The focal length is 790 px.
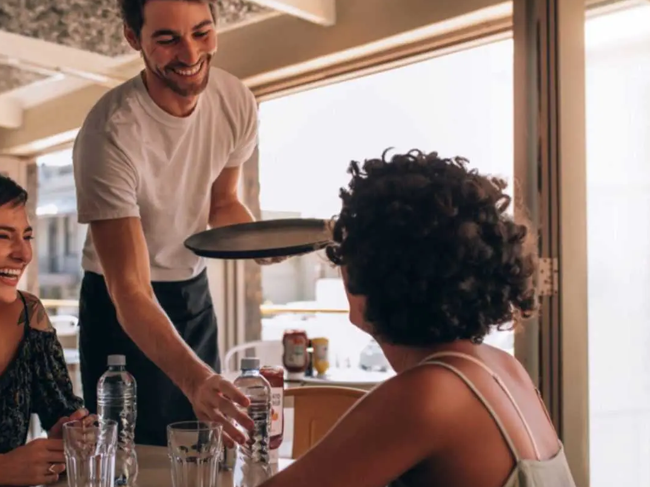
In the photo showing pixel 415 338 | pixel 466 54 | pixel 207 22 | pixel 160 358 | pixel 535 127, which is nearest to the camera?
pixel 415 338

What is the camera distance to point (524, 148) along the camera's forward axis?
217 cm

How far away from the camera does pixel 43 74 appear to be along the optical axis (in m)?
4.41

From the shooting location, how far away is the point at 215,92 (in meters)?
1.83

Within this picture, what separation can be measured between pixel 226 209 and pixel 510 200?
3.20 ft

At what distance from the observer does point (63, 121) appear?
5.02 metres

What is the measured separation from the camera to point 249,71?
3.70 meters

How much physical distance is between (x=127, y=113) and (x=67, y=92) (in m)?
3.60

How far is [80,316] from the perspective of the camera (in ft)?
5.95

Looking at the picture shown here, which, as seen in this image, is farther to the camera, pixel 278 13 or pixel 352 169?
pixel 278 13

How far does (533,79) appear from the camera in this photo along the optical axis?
7.10 feet

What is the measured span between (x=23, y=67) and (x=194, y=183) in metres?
2.68

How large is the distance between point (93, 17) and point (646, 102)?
7.61 ft

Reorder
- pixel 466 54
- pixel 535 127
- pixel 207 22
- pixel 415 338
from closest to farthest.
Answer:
1. pixel 415 338
2. pixel 207 22
3. pixel 535 127
4. pixel 466 54

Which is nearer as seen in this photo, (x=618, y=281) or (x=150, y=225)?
(x=150, y=225)

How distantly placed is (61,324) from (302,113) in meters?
2.75

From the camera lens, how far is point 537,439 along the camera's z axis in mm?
1011

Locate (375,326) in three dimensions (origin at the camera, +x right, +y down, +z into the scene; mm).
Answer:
(66, 109, 1031)

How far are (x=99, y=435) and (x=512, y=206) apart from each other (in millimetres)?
660

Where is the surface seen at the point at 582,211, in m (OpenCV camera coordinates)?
(0.71, -0.09, 2.21)

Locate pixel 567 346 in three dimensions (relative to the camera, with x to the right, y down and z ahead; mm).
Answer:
(652, 277, 2158)

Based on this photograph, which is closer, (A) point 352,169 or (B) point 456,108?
(A) point 352,169

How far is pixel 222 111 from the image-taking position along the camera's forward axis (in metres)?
1.85
